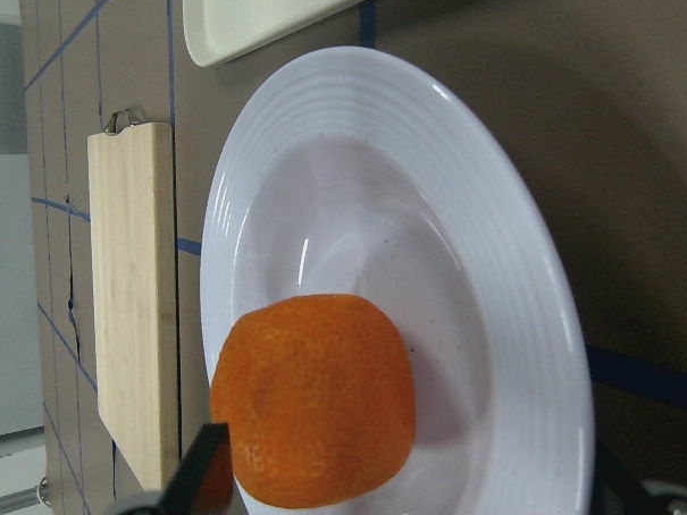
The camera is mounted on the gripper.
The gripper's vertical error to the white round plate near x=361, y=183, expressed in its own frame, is 3 in up.
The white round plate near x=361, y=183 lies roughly 3 in from the fingertips.
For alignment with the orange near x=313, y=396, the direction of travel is left.
